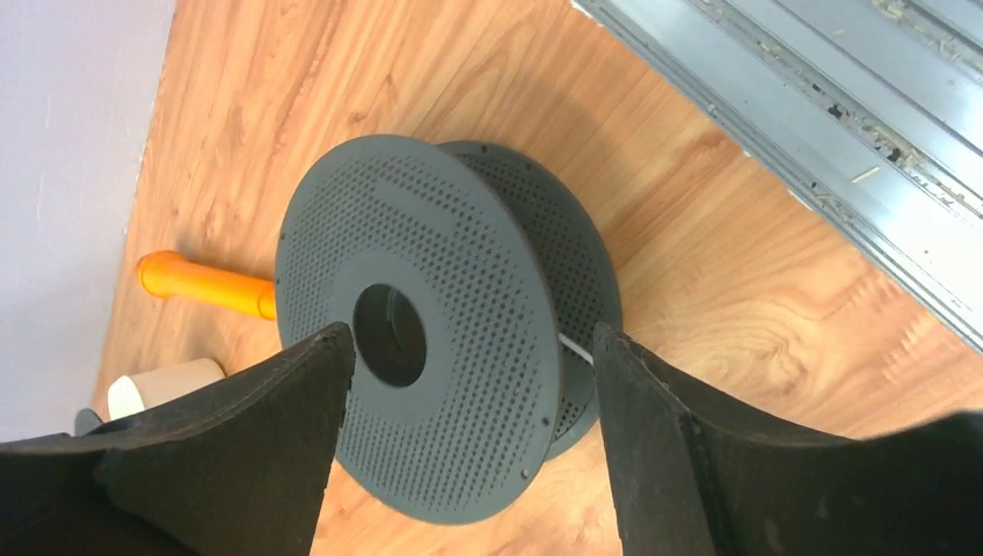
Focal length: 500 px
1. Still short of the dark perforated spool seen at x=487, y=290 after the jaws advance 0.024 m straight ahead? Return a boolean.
true
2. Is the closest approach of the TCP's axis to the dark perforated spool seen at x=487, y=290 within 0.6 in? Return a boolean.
false
